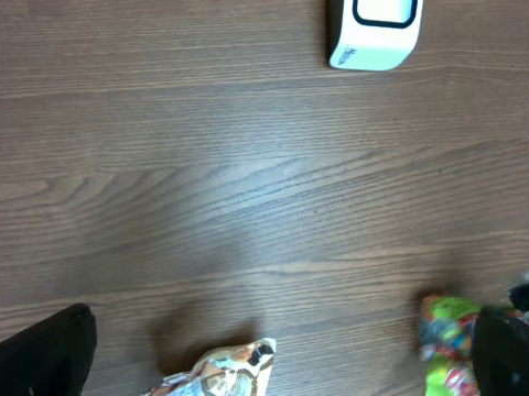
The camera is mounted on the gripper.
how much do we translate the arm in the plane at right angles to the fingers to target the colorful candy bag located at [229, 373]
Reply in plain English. Slide 0.048 meters left and 0.229 meters down.
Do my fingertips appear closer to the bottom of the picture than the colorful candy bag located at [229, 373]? No.
